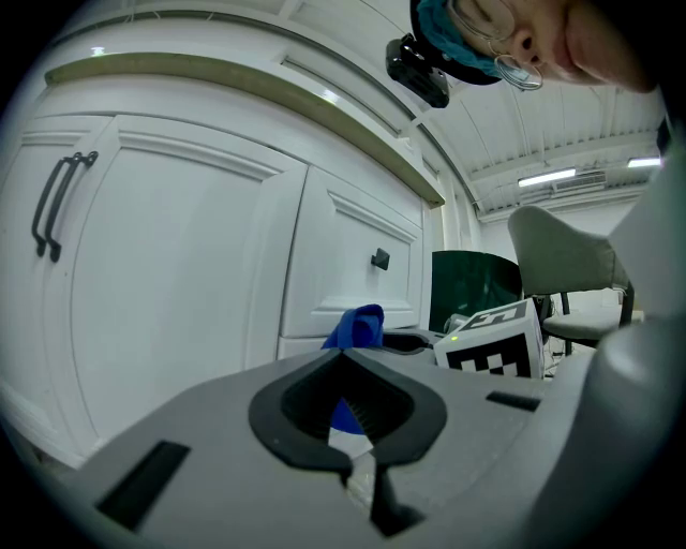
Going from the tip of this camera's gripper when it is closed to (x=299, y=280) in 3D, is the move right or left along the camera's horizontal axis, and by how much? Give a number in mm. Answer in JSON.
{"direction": "left", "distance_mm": 55}

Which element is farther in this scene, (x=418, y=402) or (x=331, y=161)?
(x=331, y=161)

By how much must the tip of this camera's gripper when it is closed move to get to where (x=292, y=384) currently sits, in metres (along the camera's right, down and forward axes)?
(-0.030, -0.003, -0.046)

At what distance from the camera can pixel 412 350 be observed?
0.610ft

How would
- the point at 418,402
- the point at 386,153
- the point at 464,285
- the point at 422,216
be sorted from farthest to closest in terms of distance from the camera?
1. the point at 464,285
2. the point at 422,216
3. the point at 386,153
4. the point at 418,402

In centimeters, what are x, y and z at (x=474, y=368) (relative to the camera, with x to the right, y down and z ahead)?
(8.8, 6.2, 7.9)

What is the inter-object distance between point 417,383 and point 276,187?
21.9 centimetres

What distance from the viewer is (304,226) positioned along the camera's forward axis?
7.49 inches

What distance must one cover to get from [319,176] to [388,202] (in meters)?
0.148

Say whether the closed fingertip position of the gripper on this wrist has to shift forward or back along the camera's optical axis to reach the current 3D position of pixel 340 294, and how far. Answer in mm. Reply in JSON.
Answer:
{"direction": "forward", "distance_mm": 112}

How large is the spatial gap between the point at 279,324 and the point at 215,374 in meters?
0.088

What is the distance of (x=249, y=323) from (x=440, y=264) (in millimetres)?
699

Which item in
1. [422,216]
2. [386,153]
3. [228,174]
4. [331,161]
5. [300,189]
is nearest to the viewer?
[228,174]

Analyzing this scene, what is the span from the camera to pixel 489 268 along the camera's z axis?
0.508 m

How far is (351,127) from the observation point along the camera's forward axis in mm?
214

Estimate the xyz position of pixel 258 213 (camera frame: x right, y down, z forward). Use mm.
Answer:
(-90, -67, 161)

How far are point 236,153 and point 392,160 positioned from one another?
0.908 feet

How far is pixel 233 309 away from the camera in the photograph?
143 millimetres

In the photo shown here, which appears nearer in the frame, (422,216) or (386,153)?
(386,153)

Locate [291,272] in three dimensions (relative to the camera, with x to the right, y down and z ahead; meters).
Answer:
(-0.056, -0.002, 0.179)

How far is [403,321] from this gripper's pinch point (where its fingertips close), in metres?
0.226

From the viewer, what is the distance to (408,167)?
289mm

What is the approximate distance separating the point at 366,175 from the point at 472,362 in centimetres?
29.7

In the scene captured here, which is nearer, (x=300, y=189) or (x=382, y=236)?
(x=300, y=189)

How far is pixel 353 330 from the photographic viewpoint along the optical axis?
16.3 cm

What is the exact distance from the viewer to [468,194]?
107.57 inches

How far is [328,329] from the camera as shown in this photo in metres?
0.202
